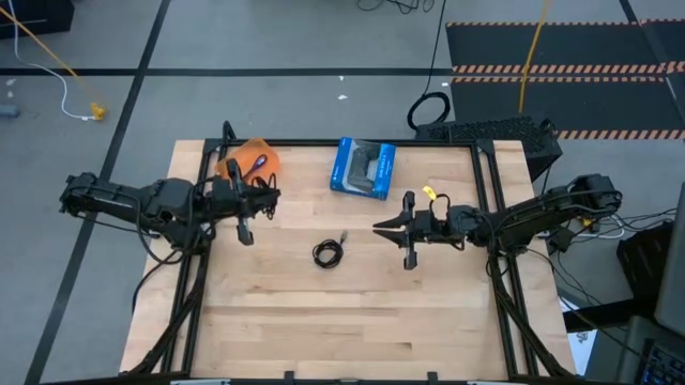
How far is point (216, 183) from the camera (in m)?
0.635
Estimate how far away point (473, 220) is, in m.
0.718
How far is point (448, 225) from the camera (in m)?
0.745
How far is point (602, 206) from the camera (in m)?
0.676
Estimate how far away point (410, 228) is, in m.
0.790
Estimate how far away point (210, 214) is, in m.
0.672
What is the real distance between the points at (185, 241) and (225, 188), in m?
0.354
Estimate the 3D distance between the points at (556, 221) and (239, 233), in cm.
70.2
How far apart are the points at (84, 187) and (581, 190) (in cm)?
104.4
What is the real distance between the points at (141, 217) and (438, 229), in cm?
72.6
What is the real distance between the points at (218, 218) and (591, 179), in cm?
76.8
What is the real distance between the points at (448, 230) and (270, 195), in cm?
39.6
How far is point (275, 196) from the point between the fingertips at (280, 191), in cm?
1.6
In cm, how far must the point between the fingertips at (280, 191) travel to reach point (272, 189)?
1.9
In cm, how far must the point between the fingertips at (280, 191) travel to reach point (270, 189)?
2.3
